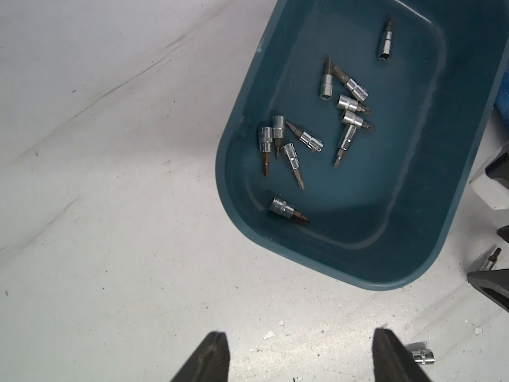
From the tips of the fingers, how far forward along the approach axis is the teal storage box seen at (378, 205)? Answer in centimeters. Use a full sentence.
The along-axis distance from the fingertips to the teal storage box seen at (378, 205) works out to 15.2 cm.
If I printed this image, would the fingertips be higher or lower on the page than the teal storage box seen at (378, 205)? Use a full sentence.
In the image, the fingertips appear lower than the teal storage box seen at (378, 205).
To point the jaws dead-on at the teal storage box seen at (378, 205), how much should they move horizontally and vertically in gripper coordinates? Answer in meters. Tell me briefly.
Go 0.082 m to the right and 0.041 m down.
